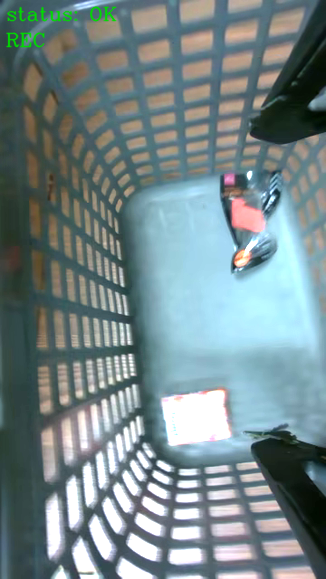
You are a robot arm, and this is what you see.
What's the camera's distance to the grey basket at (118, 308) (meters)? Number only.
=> 0.34
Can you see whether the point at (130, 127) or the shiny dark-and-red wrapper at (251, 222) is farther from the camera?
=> shiny dark-and-red wrapper at (251, 222)
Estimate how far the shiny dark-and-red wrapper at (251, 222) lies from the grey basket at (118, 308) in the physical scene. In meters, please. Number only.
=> 0.21
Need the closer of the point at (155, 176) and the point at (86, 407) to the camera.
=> point at (86, 407)
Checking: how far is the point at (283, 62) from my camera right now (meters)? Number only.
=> 0.26
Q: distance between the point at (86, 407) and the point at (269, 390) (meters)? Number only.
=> 0.23
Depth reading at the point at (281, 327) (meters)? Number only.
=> 0.36
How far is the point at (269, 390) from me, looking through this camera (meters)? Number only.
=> 0.35
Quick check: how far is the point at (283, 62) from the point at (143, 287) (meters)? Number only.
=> 0.27
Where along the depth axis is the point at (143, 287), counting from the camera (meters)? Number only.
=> 0.39
